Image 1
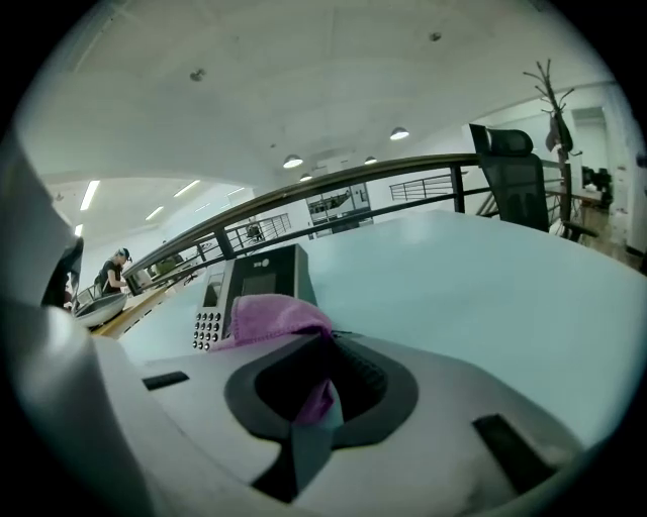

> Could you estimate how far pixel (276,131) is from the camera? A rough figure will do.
about 11 feet
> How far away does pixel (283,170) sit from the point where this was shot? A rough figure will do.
about 17 feet
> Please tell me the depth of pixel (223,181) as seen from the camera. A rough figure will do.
about 10 feet
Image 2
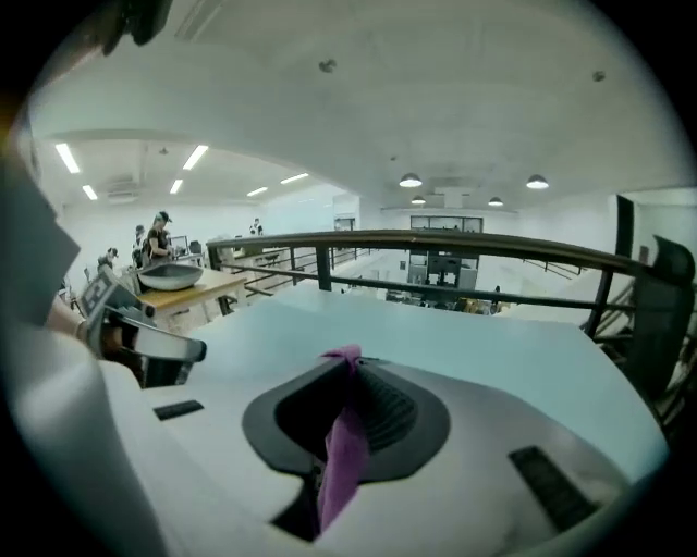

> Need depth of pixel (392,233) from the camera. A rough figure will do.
about 2 feet
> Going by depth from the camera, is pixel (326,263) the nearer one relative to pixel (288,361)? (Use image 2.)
no
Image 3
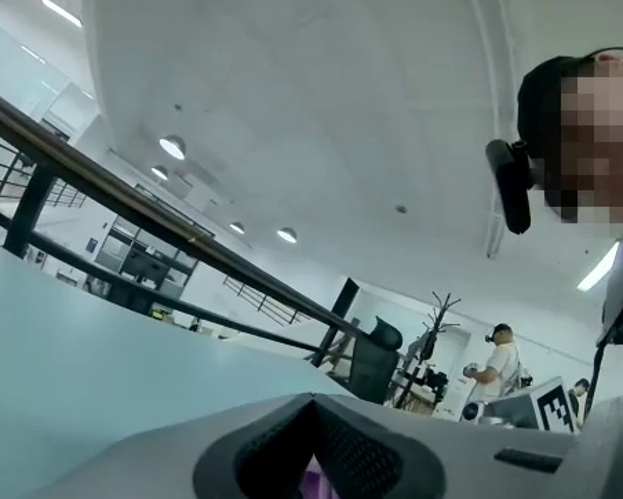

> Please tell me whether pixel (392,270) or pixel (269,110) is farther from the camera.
pixel (392,270)
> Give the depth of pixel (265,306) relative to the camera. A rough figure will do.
about 19 feet
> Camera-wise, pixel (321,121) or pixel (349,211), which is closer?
pixel (321,121)
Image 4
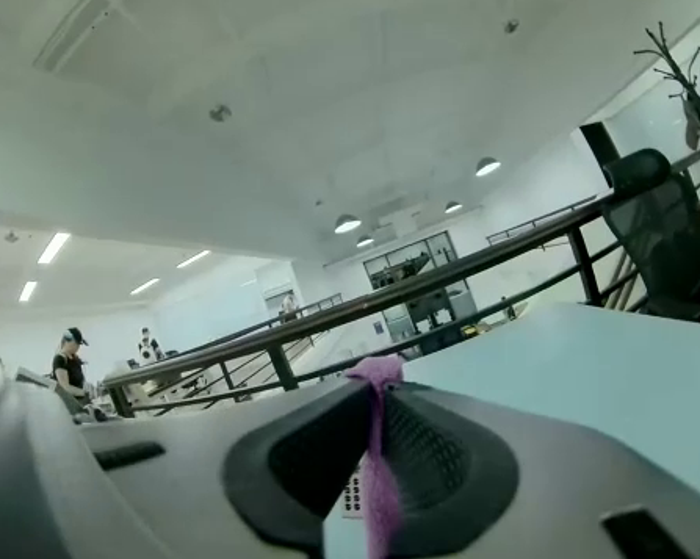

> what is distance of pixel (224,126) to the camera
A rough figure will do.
about 8 feet
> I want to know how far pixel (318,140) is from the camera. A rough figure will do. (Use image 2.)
about 8 feet
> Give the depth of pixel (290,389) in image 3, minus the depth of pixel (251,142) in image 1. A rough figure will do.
-9 feet
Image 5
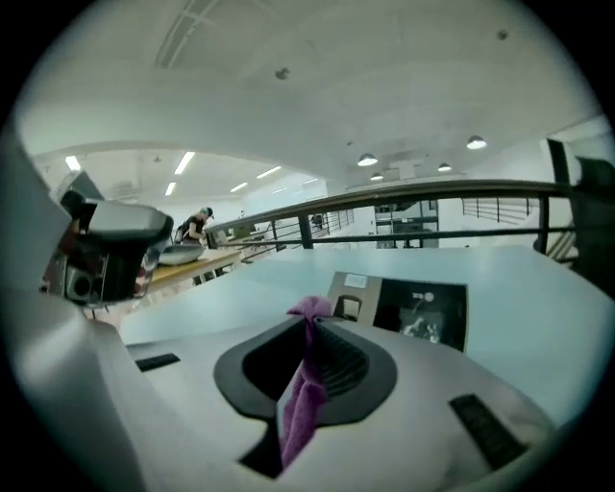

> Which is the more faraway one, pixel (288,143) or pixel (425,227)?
pixel (425,227)
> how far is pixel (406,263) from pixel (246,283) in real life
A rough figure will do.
about 2 feet
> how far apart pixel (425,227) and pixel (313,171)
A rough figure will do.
about 20 feet
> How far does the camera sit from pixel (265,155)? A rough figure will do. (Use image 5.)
about 9 feet
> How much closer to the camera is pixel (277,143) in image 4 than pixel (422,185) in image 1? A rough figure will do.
5 feet
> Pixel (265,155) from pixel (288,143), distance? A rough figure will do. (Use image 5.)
about 2 feet
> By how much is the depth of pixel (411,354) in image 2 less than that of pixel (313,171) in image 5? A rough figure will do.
12 feet
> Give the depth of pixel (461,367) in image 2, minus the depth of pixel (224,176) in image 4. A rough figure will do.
-9 feet
